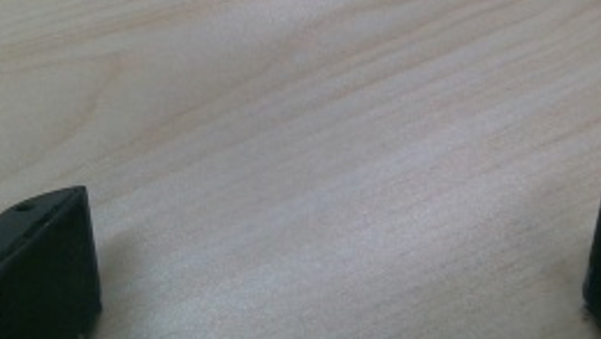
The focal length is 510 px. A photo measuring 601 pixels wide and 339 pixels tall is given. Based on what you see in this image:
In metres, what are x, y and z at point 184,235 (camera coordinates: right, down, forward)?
(-0.025, 0.014, 0.106)

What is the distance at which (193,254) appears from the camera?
10.5 centimetres

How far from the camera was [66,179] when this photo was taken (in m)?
0.11

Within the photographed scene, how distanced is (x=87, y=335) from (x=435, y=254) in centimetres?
7.1

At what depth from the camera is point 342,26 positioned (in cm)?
13.1

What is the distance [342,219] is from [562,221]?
47mm

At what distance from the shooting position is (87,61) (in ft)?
0.41

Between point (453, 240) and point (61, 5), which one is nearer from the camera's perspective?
point (453, 240)

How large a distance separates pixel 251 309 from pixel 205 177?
3.1cm

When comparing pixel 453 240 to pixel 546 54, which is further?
pixel 546 54

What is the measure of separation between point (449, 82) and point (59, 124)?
0.308 feet

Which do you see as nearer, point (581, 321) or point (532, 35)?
point (581, 321)

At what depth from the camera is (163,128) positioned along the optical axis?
0.12m

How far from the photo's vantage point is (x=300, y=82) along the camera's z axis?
123 millimetres

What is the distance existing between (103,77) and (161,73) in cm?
1.4

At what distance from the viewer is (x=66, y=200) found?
78 millimetres

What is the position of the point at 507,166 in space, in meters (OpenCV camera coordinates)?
(0.046, -0.001, 0.114)

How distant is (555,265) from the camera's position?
0.340ft

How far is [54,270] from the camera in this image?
72 mm

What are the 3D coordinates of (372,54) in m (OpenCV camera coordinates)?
(0.018, -0.029, 0.127)
